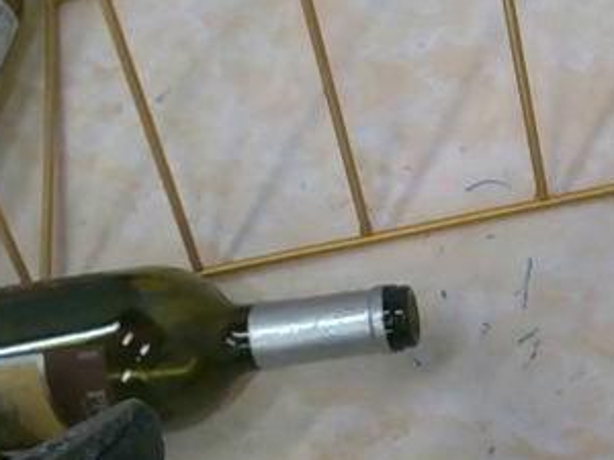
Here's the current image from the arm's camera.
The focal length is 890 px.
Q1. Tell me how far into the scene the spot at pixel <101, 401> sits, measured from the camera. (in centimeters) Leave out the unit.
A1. 37.3

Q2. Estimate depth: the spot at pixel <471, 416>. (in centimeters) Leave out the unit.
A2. 38.4

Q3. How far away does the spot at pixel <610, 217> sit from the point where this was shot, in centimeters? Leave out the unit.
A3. 39.9

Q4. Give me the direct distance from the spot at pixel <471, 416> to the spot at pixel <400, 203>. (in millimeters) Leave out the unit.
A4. 112

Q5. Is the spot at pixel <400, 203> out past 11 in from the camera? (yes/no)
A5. yes

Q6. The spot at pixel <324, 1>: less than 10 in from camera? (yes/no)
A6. no

